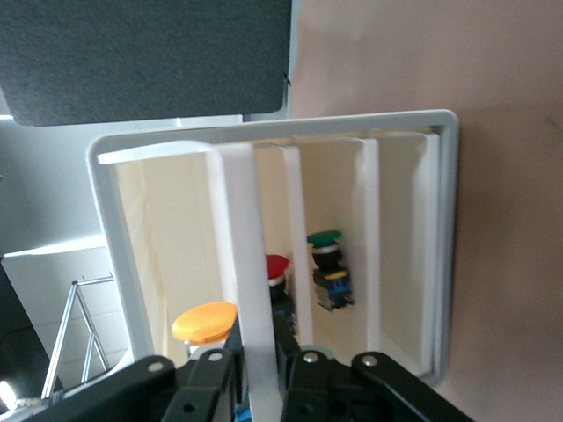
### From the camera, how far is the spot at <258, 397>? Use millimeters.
136 millimeters

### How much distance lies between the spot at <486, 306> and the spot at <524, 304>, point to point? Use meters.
0.037 meters

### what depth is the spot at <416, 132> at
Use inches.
11.7 inches

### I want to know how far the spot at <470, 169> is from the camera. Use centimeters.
29.5 centimeters

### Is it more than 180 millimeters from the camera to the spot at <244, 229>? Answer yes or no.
No

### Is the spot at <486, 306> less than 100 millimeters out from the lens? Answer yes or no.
No

